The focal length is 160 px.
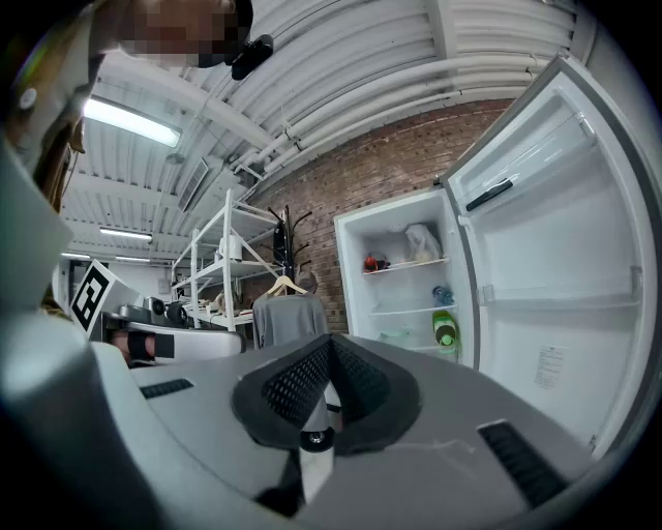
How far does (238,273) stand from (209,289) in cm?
183.6

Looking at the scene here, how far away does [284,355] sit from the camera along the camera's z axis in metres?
0.080

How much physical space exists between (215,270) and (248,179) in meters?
1.274

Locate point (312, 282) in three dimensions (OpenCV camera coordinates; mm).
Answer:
(-113, 115, 929)

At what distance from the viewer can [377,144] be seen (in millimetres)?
1168

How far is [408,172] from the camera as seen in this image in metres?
1.037

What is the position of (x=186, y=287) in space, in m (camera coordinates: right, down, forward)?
(-2.547, 0.427, 2.142)

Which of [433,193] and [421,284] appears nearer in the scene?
[433,193]

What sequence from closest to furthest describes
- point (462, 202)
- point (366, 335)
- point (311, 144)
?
point (462, 202)
point (366, 335)
point (311, 144)

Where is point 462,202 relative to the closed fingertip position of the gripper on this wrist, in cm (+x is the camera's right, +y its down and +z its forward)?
(36.5, -21.9, 22.9)

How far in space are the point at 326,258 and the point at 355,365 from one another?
1271 millimetres

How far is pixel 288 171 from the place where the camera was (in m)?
1.678

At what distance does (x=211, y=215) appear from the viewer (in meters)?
2.107

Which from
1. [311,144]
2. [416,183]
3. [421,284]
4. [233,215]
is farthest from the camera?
[311,144]

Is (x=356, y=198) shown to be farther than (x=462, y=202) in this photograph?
Yes

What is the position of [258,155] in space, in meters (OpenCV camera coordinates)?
(-0.755, -1.102, 1.331)

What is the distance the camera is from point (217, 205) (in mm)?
1926

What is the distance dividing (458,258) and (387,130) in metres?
1.356

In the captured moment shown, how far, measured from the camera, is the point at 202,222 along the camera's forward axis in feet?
6.812

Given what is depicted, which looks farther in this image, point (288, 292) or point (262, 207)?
point (262, 207)

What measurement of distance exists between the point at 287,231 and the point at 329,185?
712 millimetres

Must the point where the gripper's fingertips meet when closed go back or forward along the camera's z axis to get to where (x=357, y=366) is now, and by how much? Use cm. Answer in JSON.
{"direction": "back", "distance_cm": 2.5}

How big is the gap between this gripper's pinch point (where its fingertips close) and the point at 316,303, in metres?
0.762

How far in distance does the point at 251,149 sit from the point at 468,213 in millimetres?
1945

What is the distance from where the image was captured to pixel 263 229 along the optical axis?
1545mm

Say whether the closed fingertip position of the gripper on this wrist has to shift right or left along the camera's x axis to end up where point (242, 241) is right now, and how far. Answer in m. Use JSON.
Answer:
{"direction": "left", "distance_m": 0.700}

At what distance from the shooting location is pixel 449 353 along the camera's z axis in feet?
1.635
